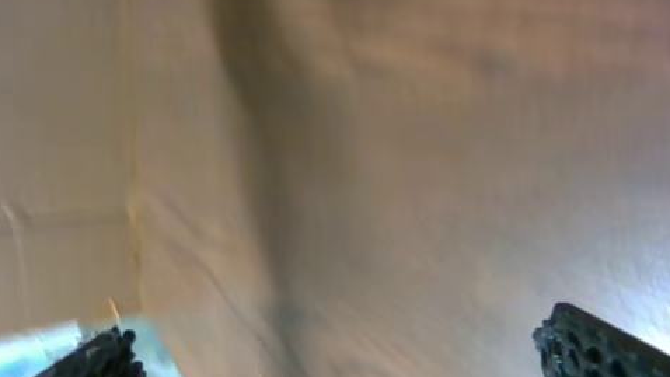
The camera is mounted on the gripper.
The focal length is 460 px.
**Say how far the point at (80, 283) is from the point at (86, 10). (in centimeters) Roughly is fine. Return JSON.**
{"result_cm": 45}

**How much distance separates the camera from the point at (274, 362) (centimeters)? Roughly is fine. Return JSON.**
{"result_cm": 40}

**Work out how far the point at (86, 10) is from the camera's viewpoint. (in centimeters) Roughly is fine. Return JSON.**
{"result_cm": 67}

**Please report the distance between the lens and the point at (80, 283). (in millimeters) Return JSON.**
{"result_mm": 763}

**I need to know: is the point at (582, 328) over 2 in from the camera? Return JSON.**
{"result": true}

